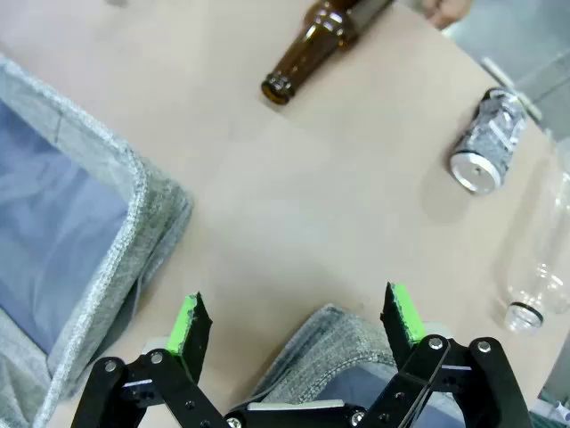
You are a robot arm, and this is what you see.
Q1. How far is the silvery-grey can at (489,144) from where the picture was taken in cm? Roughly is fine. Write numbers in words.
A1. Twenty-five centimetres

